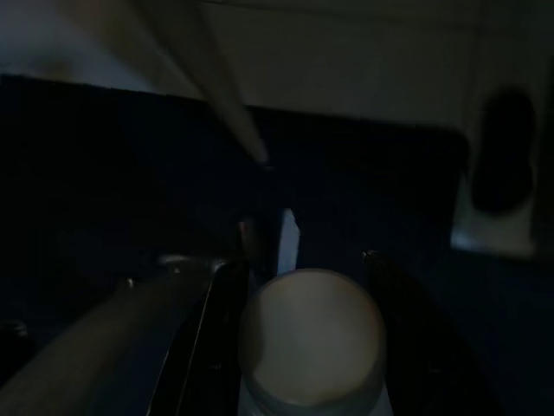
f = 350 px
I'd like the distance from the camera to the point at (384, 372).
7.6 cm

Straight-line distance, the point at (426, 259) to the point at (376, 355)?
59.7 cm

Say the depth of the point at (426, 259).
61.8 cm

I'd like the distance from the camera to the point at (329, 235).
63.4 cm

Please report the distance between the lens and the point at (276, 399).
7.0 cm

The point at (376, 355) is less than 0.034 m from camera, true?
nope

